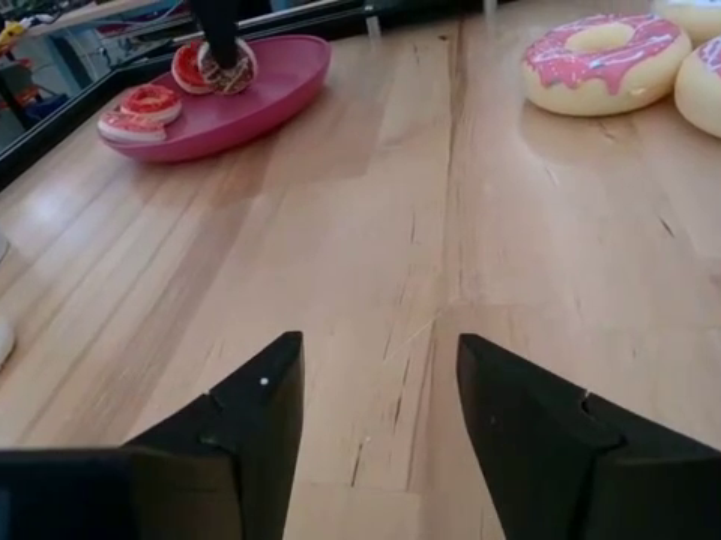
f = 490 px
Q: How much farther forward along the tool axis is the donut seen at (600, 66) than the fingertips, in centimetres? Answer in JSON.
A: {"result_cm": 16.6}
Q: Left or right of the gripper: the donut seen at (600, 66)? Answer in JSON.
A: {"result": "right"}
